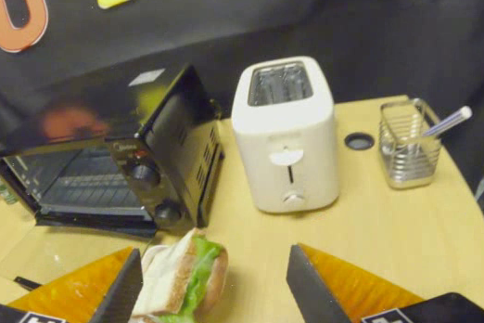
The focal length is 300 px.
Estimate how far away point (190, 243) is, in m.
0.245
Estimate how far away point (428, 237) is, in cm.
25.0
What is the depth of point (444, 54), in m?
0.504
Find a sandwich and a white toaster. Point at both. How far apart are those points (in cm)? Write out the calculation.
Sandwich: at (184, 266), depth ≈ 22.6 cm
White toaster: at (284, 107), depth ≈ 32.2 cm
Offset across the image ≈ 19.0 cm
Depth offset = 32.2 - 22.6 = 9.6 cm
Straight-line distance = √(offset across the image² + depth offset²) = √(19.0² + 9.6²) = 21.3 cm
